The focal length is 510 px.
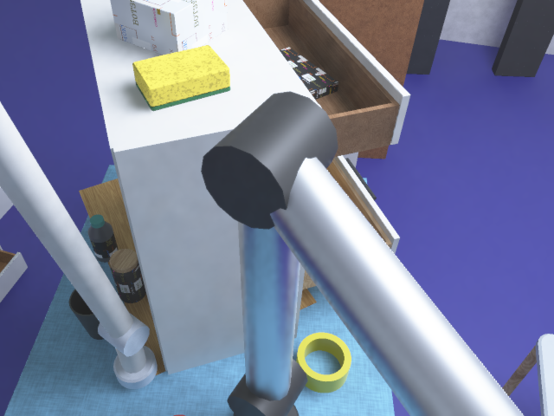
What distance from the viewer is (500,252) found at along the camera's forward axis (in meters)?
2.224

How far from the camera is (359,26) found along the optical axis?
213.7cm

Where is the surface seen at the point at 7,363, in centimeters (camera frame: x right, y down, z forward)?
(-96.2, 55.5, 176.3)

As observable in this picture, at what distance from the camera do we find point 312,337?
1.003 m

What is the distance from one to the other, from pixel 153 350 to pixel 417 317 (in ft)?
2.444

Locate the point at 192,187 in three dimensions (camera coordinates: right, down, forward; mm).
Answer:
(-112, -27, 670)

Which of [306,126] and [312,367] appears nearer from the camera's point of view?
[306,126]

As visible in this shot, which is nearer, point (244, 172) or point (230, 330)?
point (244, 172)

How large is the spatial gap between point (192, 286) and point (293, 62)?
43.0cm

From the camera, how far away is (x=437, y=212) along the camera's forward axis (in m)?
2.378

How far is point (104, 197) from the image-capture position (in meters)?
1.321

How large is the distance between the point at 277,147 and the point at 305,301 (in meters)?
0.736

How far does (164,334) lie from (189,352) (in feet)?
0.299

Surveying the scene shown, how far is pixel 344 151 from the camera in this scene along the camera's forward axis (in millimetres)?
764

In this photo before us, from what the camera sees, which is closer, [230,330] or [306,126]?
[306,126]

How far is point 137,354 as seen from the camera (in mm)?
910

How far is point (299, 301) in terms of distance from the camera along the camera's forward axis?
96.0 cm
